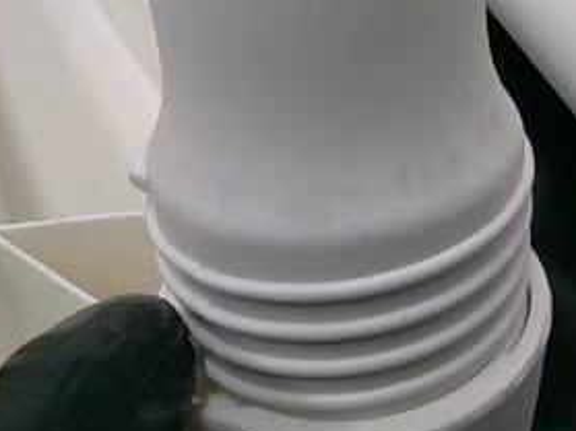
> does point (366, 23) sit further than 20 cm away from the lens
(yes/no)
no
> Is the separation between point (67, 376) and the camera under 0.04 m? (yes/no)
no
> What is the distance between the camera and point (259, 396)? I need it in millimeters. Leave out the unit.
96
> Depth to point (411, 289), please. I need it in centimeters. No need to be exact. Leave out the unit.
9
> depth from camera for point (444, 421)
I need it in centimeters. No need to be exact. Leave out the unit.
9
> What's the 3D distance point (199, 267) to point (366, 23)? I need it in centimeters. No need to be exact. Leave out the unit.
3
